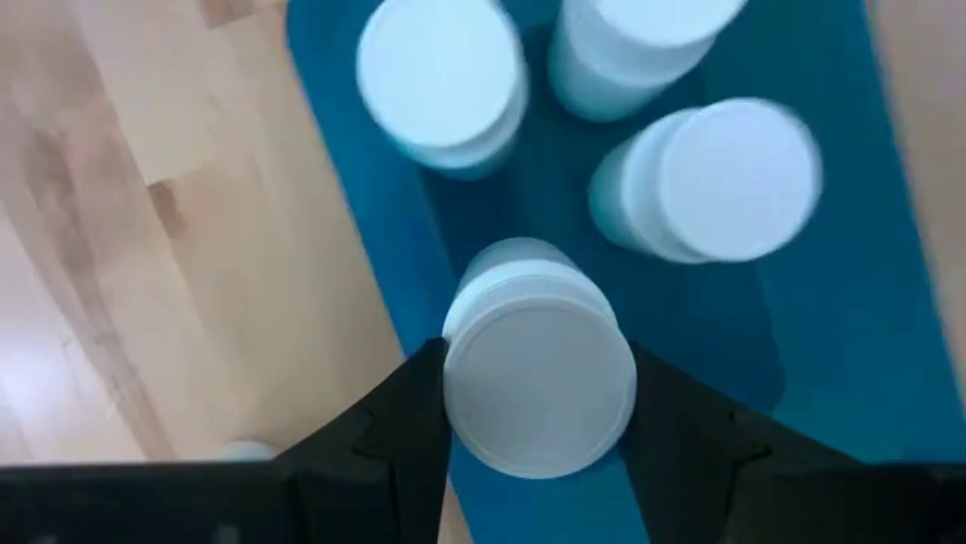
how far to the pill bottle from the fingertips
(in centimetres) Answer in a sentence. I'd put it at 1.5 cm.
